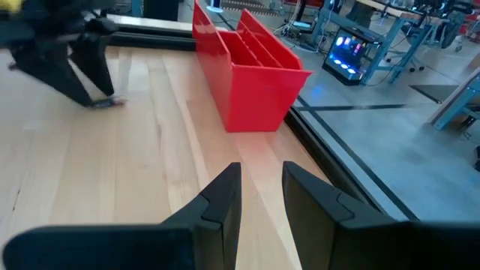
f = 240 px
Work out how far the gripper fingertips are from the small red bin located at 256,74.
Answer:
roughly 18.9 centimeters
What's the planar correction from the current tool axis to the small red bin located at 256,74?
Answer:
0.8 centimeters right, 2.3 centimeters up
